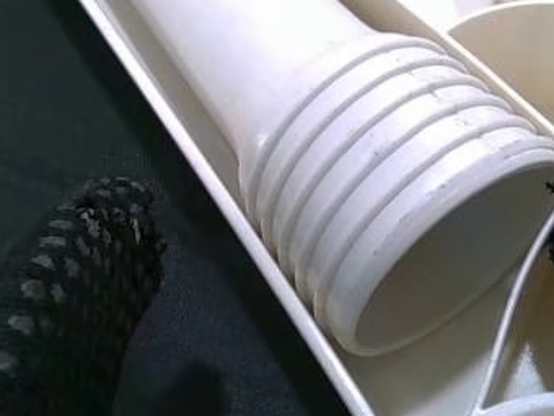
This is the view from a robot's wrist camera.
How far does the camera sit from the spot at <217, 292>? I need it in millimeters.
147mm.
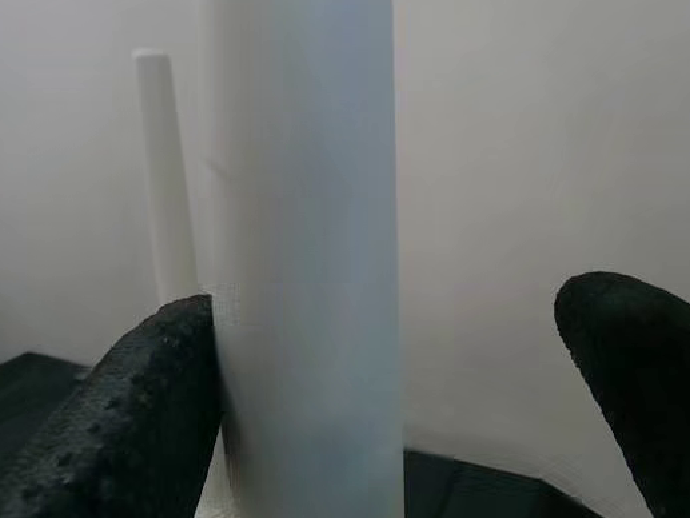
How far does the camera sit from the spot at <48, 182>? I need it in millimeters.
818mm.
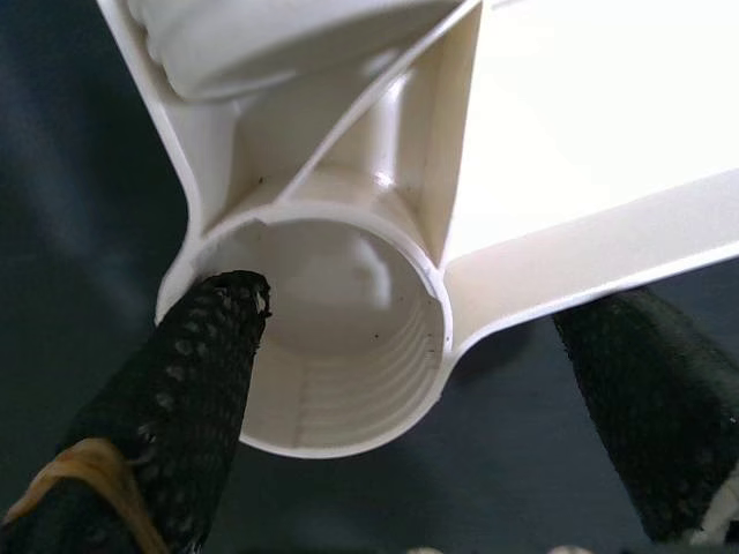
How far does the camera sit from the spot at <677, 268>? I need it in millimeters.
81mm.
